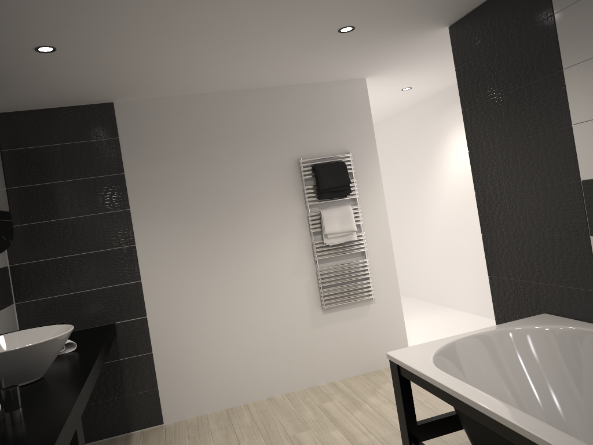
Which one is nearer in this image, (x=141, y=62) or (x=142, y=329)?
(x=141, y=62)

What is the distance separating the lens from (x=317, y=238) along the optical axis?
4.35 metres

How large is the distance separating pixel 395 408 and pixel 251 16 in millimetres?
2737

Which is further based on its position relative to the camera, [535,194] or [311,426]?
[311,426]

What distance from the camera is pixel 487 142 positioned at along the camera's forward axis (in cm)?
321

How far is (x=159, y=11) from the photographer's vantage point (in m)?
2.47

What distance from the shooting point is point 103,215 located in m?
3.92

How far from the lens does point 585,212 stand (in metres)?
2.56

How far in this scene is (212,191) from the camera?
4139 mm

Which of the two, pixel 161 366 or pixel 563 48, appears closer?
pixel 563 48

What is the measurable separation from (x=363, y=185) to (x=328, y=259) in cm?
72

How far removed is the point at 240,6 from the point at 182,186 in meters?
1.84

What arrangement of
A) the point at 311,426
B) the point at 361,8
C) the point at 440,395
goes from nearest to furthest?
the point at 440,395
the point at 361,8
the point at 311,426

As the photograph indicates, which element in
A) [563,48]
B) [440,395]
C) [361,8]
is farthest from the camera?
[361,8]

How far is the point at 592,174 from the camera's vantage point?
97.6 inches

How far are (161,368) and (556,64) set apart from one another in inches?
133

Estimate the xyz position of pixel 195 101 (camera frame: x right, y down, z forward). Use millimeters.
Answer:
(-814, -841, 4134)

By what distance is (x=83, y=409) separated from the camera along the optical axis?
88.4 inches

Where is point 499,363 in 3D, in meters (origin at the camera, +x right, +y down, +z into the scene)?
(1.06, 0.82, 2.69)

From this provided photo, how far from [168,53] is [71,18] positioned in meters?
0.74

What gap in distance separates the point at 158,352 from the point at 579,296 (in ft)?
9.62

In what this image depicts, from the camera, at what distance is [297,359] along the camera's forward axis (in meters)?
4.25

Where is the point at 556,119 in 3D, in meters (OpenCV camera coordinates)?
(1.34, -0.45, 2.65)
